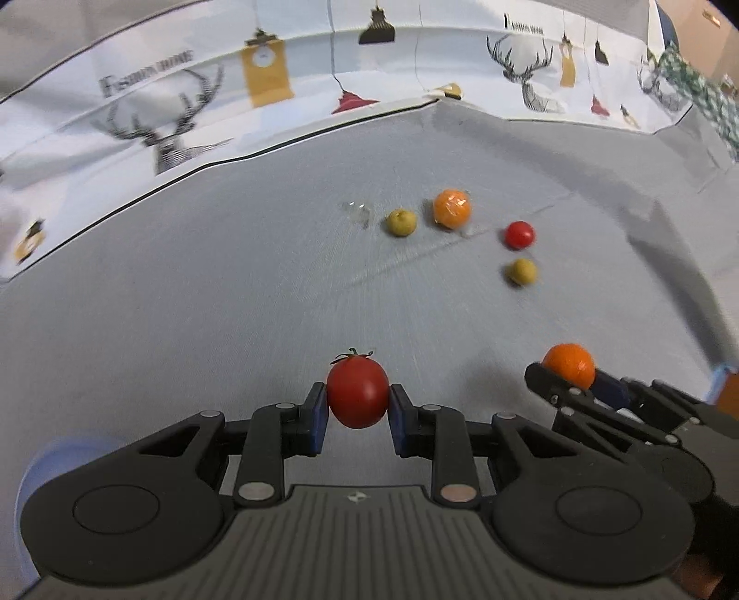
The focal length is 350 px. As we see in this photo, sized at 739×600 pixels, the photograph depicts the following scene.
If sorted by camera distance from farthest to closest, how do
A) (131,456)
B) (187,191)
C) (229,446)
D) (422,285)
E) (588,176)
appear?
(588,176)
(187,191)
(422,285)
(229,446)
(131,456)

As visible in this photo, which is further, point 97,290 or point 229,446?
point 97,290

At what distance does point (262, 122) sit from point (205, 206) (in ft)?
0.52

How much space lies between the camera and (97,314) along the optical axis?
0.832 feet

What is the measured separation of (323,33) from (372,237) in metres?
0.32

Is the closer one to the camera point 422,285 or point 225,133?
point 422,285

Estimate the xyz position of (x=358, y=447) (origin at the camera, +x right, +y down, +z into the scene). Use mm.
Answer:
(-2, 96, 224)

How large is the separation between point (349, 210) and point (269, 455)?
0.933ft

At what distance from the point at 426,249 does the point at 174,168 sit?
0.30 metres

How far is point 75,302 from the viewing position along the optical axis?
256 millimetres

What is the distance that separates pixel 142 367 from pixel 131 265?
11.2 centimetres

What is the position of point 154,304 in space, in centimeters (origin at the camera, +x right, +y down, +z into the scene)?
(-18.2, -0.3, 26.5)

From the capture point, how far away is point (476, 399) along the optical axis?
0.802ft

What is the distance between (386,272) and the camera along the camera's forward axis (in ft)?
0.97

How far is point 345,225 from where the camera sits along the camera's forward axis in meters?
0.32

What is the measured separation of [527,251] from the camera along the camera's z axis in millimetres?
320

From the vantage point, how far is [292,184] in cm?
33.8

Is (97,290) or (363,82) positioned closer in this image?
(97,290)

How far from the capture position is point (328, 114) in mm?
402

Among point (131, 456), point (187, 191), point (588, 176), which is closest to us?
point (131, 456)

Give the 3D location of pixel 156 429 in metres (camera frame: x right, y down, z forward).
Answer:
(-0.154, 0.091, 0.214)

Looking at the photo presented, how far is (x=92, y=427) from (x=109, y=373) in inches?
1.97

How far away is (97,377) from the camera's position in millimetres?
226
